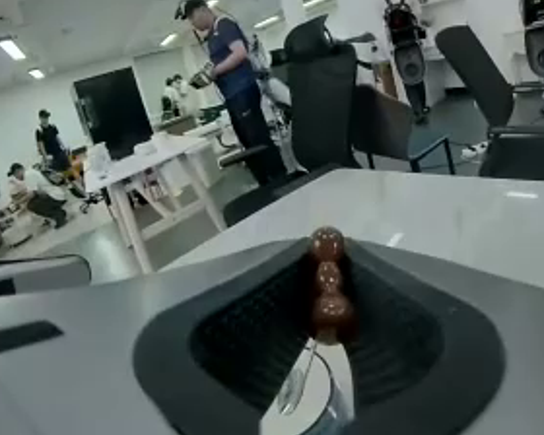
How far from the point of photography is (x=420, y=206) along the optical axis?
1.426 ft

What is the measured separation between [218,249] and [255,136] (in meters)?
1.650

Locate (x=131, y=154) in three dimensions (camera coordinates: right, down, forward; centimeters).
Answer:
(-81.1, -31.4, 164.3)

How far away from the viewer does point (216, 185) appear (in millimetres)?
3060

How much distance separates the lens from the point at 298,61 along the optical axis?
45.78 inches

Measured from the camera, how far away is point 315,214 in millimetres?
543

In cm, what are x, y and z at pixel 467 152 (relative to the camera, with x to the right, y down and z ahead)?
(138.5, -38.2, 179.3)

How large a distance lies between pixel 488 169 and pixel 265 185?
0.955m

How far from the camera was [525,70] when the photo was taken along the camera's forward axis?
1.960m

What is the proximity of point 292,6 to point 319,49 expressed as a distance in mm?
3050

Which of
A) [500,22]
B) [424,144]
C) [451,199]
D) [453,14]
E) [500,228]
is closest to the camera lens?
[500,228]

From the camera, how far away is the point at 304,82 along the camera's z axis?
3.812ft

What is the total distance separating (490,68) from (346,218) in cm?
94.6

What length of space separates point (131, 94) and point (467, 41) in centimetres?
170.4

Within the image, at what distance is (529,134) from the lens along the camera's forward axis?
24.26 inches

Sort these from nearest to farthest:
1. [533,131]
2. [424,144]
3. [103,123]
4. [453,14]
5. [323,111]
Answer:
[533,131]
[323,111]
[424,144]
[103,123]
[453,14]

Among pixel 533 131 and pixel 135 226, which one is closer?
pixel 533 131

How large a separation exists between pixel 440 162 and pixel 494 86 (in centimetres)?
112.2

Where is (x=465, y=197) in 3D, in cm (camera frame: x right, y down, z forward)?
(29.3, -1.4, 40.1)

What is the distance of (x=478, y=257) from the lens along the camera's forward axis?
31.3 cm

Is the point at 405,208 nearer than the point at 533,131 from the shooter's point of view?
Yes

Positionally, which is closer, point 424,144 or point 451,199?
point 451,199

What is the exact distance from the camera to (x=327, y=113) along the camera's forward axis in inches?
41.94
